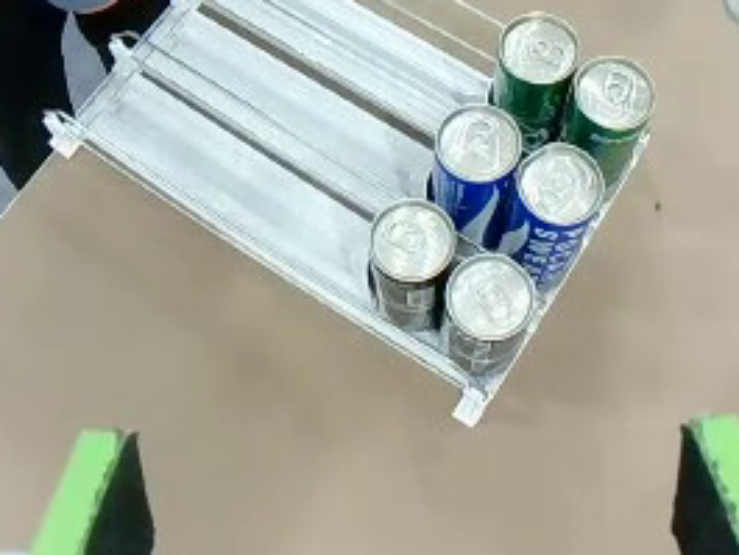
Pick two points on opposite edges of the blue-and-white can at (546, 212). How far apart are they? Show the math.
Physical span ≈ 4.7 cm
Edges: (514, 196), (586, 232)
Span in pixels = sqrt((586 - 514)^2 + (232 - 196)^2) = 80 px
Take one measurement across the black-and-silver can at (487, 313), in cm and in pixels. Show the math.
Physical span ≈ 5.0 cm
Edges: (447, 313), (534, 313)
Span in pixels = 534 - 447 = 87 px
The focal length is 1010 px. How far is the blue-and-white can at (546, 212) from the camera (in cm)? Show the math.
Distance from the camera = focal length * physical span / span in pixels = 1010 * 4.7 / 80 = 59.3 cm
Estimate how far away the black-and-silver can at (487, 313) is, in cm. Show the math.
Distance from the camera = focal length * physical span / span in pixels = 1010 * 5.0 / 87 = 58.0 cm
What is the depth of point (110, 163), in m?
0.737
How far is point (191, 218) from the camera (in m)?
0.719
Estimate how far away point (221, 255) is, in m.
0.708
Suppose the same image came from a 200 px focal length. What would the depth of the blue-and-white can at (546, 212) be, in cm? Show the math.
Distance from the camera = focal length * physical span / span in pixels = 200 * 4.7 / 80 = 11.8 cm
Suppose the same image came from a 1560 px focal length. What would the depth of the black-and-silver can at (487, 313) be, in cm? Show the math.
Distance from the camera = focal length * physical span / span in pixels = 1560 * 5.0 / 87 = 89.7 cm
